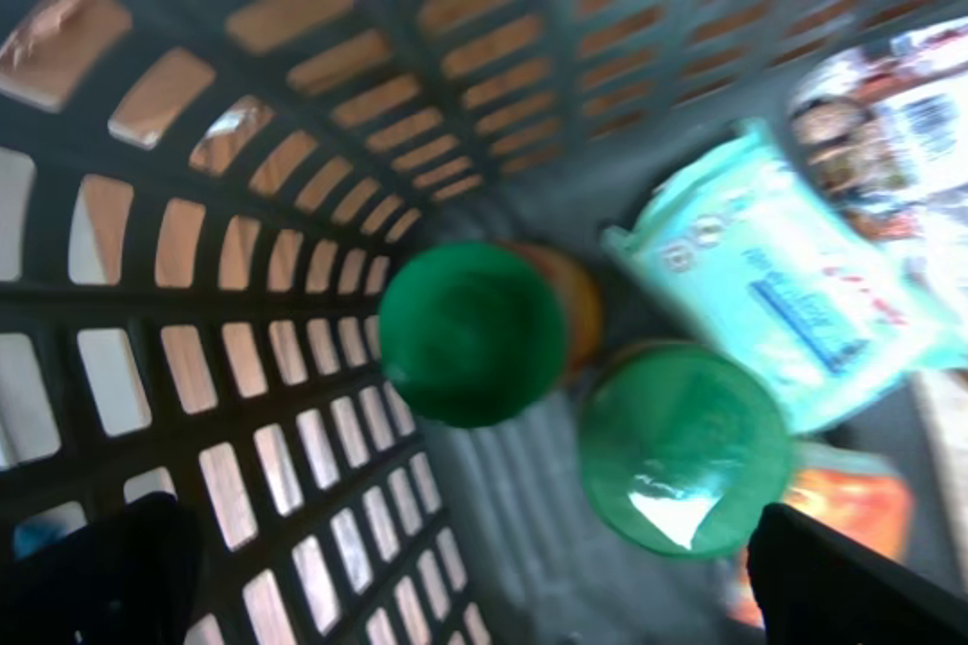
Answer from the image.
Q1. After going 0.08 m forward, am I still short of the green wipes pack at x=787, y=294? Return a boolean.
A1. True

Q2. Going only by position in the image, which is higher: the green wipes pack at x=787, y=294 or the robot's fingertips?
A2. The green wipes pack at x=787, y=294.

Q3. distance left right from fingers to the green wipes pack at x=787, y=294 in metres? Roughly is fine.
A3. Right: 0.12 m.

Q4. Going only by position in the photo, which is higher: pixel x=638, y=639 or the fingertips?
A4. The fingertips.

